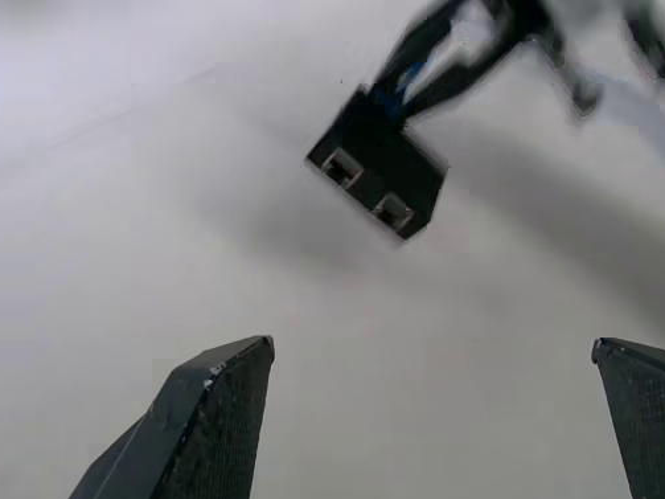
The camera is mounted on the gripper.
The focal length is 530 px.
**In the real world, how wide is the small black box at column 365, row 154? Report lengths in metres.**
approx. 0.053 m

